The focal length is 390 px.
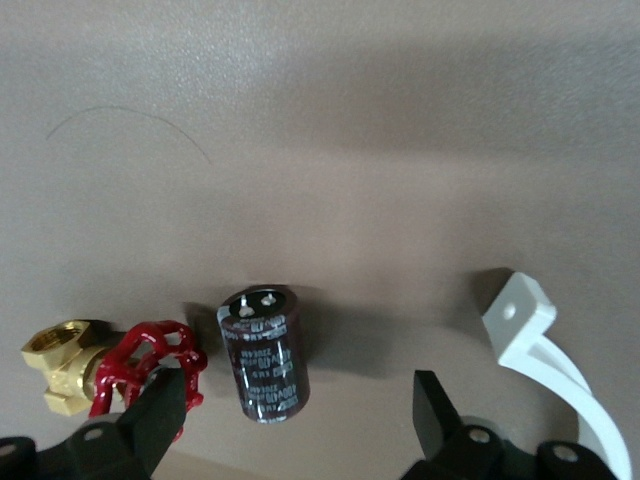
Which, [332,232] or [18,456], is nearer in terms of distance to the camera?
[18,456]

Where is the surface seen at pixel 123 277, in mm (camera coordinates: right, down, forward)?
(-86, 14, 166)

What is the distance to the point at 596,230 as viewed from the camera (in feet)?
0.439

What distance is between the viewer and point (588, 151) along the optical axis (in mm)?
124

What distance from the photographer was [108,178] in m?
0.149

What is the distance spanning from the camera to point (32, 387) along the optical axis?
200mm

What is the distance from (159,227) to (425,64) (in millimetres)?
114

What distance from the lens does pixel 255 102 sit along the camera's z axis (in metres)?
0.131

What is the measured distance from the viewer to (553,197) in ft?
0.431

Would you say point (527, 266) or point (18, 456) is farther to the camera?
point (527, 266)

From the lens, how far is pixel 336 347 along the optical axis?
0.546 ft

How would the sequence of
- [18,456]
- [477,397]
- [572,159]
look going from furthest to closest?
1. [477,397]
2. [572,159]
3. [18,456]

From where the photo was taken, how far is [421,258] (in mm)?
146

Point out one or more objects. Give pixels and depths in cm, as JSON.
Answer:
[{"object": "red-handled brass valve", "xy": [115, 366], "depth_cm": 13.4}, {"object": "capacitor", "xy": [263, 352], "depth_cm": 13.6}]

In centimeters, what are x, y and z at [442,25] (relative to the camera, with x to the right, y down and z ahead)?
(3.6, -6.6, 11.6)

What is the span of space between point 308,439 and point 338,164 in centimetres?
13.6
